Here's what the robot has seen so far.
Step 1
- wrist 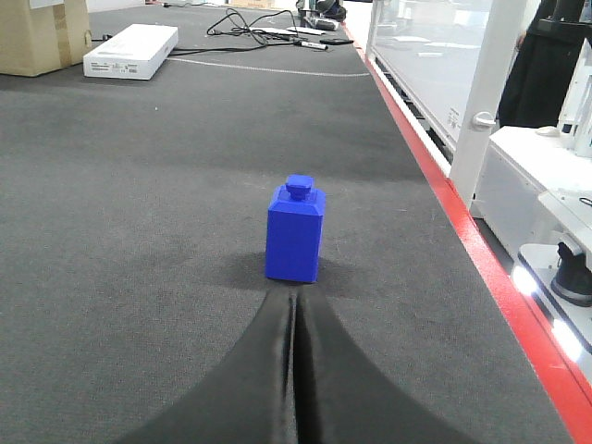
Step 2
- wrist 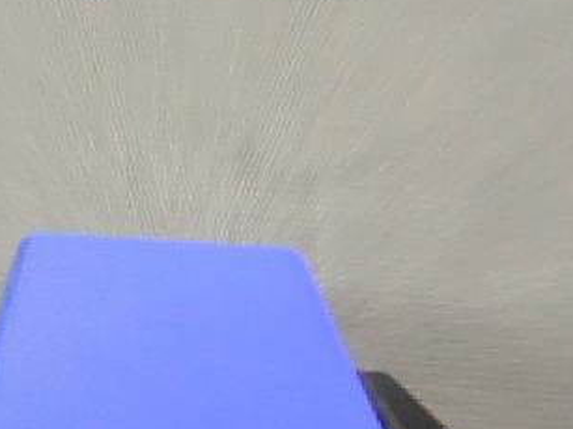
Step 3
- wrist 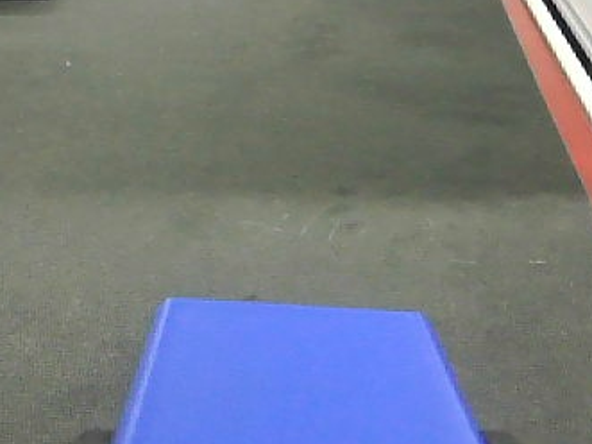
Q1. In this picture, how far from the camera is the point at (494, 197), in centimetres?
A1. 64.2 cm.

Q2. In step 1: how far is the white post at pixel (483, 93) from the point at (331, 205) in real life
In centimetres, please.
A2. Best guess: 24.8 cm.

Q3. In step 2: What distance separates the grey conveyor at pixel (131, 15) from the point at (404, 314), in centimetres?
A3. Just about 12.5 cm.

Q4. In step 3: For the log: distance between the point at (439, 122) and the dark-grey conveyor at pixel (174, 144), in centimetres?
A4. The distance is about 22.4 cm.

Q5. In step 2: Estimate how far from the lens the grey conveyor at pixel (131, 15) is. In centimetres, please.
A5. Its depth is about 28.3 cm.

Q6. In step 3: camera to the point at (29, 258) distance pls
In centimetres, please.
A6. Somewhere near 56.9 cm.

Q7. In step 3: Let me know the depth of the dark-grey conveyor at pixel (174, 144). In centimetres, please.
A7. Approximately 72.4 cm.

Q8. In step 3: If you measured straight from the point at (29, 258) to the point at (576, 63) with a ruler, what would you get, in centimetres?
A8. My estimate is 59.1 cm.

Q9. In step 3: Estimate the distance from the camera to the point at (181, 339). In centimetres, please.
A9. Estimated at 12.9 cm.

